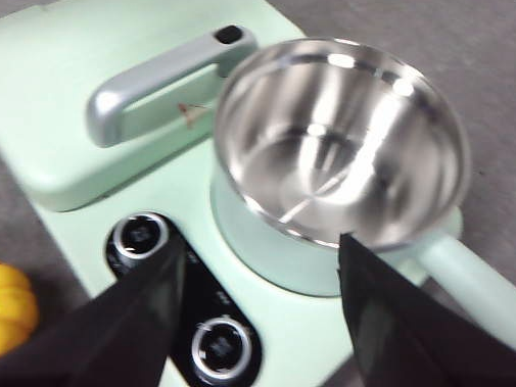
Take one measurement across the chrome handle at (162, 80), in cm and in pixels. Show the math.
True size ≈ 13.3 cm
Endpoints: (87, 127), (246, 29)
Size in pixels = √((246 − 87)² + (127 − 29)²) = 187 px
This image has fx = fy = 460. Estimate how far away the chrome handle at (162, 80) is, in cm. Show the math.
Depth = focal length × true size ÷ size in pixels = 460 × 13.3 ÷ 187 = 32.7 cm
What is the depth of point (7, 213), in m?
0.37
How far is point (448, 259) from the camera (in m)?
0.26
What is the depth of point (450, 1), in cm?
60.4
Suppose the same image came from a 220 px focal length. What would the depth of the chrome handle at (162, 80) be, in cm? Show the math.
Depth = focal length × true size ÷ size in pixels = 220 × 13.3 ÷ 187 = 15.6 cm
